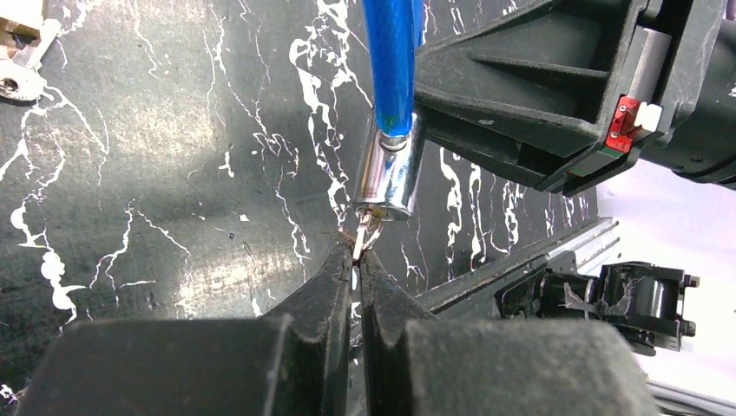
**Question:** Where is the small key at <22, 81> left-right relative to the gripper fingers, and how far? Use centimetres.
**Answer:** Looks like 15 centimetres left.

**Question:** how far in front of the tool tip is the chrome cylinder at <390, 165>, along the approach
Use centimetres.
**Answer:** Something like 2 centimetres.

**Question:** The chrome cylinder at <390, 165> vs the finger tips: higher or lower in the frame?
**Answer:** The chrome cylinder at <390, 165> is higher in the frame.

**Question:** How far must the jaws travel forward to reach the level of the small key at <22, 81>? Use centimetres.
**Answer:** 7 centimetres.

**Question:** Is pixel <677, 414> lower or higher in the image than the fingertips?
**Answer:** Pixel <677, 414> is lower in the image.

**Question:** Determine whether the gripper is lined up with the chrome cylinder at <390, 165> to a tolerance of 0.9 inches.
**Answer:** No

